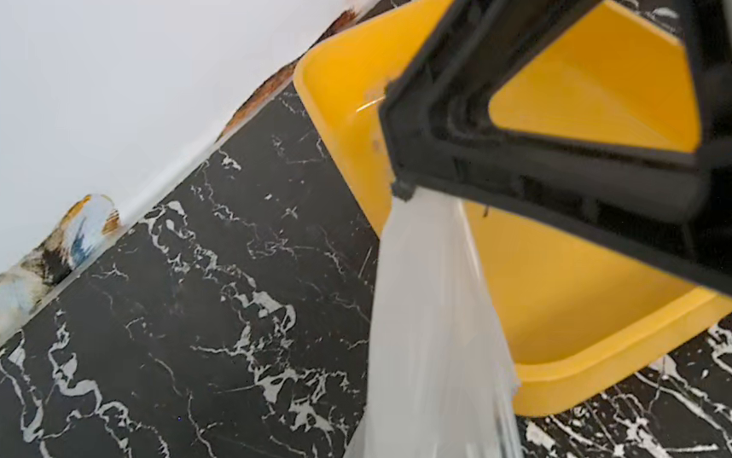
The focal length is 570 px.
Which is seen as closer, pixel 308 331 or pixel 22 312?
pixel 308 331

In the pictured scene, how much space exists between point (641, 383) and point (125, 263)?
451 mm

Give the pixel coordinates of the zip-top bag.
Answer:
(434,404)

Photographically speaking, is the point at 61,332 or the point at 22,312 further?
the point at 22,312

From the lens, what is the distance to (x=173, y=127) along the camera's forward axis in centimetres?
59.4

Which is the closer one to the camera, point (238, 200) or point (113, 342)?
point (113, 342)

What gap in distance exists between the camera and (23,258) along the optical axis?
562 millimetres

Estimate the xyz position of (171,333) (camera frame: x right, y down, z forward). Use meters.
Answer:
(-0.156, 0.081, 0.502)

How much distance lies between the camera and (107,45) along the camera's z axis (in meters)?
0.521

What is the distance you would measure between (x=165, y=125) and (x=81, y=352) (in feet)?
0.677

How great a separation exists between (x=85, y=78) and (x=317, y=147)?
0.197 metres

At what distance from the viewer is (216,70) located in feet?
1.947

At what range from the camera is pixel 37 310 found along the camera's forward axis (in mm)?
589

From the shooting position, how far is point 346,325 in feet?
1.471

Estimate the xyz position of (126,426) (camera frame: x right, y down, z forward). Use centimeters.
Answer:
(-17.9, 14.2, 47.0)

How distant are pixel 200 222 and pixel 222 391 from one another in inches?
6.47

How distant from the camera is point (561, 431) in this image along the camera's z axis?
35.1 centimetres

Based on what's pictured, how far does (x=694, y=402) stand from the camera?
0.332 m
